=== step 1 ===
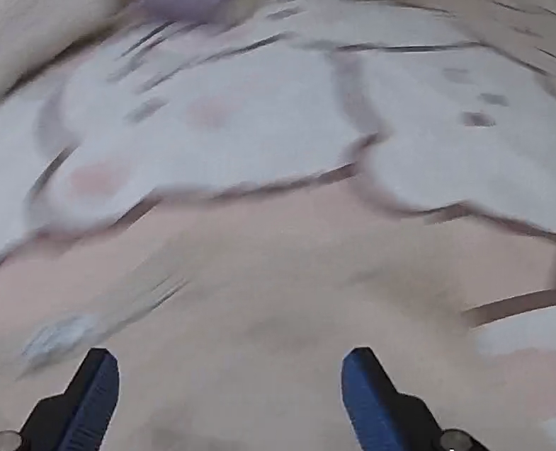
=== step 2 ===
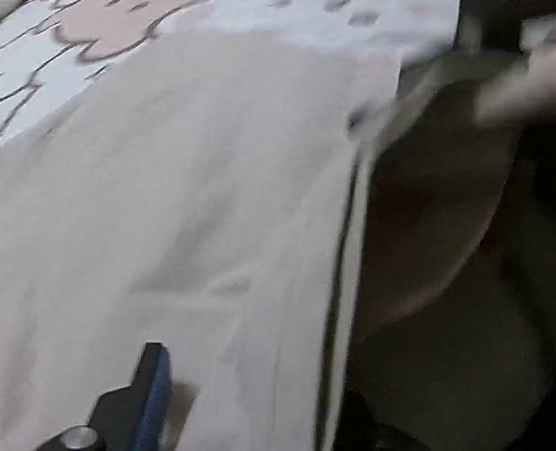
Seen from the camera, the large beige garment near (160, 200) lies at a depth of 19.7 cm.
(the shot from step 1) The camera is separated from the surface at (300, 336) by 21.7 cm.
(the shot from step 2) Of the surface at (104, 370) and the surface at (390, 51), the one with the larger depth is the surface at (390, 51).
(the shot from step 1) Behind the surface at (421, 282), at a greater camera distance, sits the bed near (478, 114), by 9.9 cm.
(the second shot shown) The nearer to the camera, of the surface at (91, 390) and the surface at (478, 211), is the surface at (478, 211).
